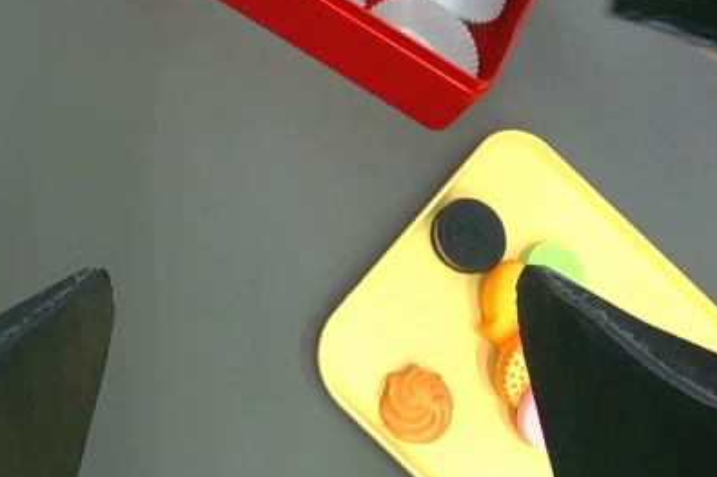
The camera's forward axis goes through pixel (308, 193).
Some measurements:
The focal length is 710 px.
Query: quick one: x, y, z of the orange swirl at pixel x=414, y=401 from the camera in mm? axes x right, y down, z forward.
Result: [57, 112, 382]
